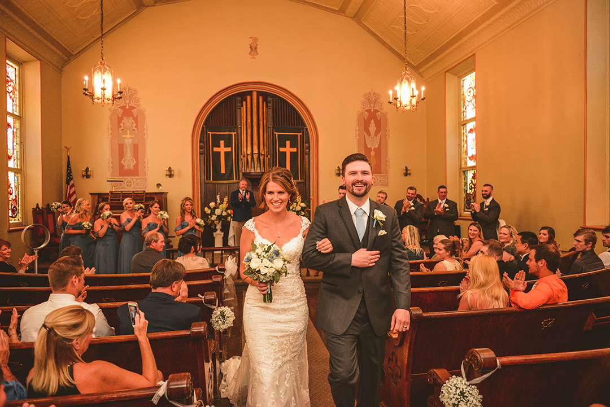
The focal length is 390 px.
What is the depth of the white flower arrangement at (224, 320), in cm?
320.7
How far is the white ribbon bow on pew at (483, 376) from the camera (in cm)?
182.9
